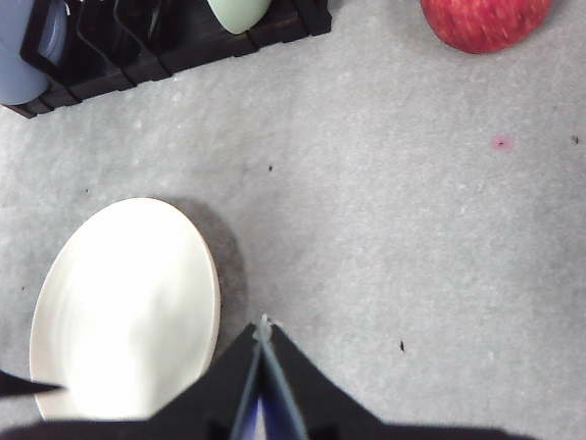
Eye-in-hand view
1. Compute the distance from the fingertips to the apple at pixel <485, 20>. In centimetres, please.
approximately 23.3 centimetres
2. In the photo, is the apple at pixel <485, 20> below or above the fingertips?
above
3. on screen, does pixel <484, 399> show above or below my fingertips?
below
